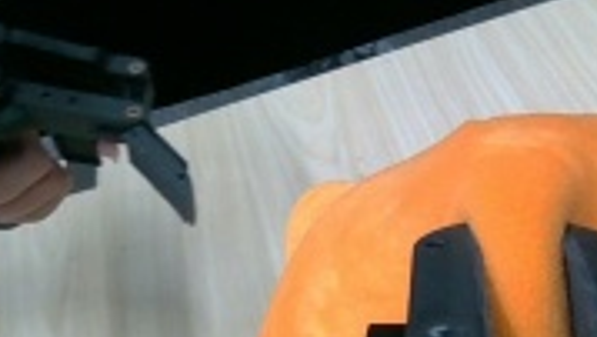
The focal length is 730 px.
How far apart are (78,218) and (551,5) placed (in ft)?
1.195

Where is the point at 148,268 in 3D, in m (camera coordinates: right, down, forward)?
(-0.087, 0.061, 0.457)

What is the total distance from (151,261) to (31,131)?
0.490 ft

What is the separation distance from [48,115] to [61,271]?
0.183 m

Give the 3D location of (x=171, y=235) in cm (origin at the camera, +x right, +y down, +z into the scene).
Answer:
(-7.6, 4.2, 47.2)

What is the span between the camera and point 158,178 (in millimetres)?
311

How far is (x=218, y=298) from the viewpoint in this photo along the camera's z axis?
1.402 feet

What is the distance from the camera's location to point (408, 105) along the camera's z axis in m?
0.496

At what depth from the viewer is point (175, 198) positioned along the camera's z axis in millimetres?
309

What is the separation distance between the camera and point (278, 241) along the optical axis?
0.444m

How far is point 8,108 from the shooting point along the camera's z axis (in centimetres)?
31.9

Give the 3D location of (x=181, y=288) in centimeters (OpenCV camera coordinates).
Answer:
(-6.6, 7.1, 43.9)

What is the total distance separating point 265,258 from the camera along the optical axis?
17.22 inches

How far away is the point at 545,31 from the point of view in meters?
0.512

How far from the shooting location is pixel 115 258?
18.51 inches

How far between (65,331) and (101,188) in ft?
0.364

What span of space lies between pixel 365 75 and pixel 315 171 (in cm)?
9.5
